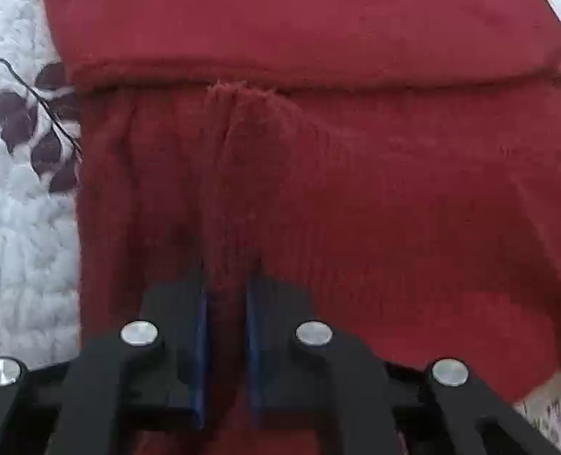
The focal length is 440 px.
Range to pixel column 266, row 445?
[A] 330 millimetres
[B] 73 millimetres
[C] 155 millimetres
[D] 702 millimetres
C
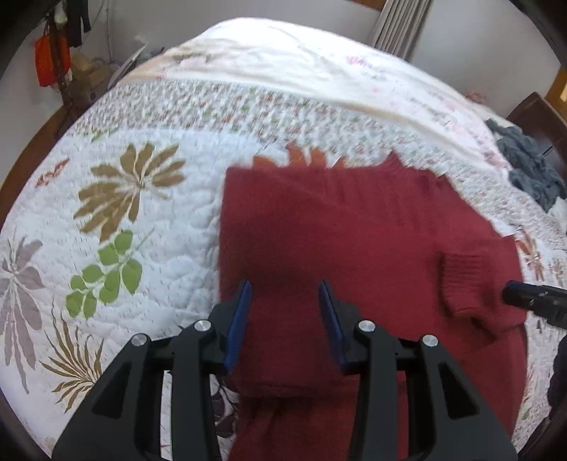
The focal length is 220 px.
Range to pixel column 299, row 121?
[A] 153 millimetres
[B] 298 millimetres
B
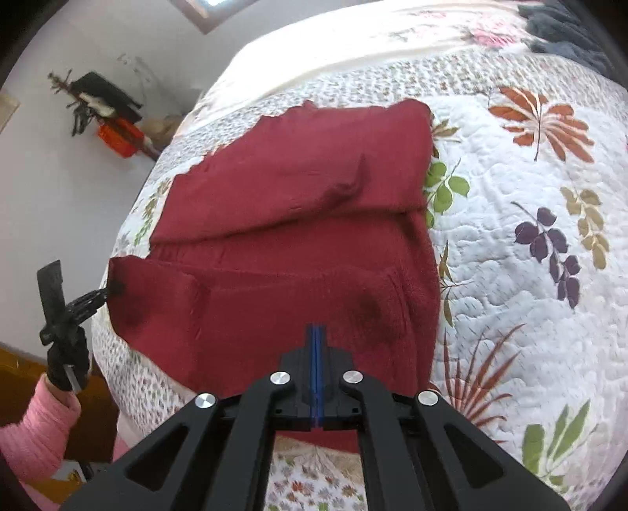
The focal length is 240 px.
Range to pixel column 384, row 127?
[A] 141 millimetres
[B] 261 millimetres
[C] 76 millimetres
B
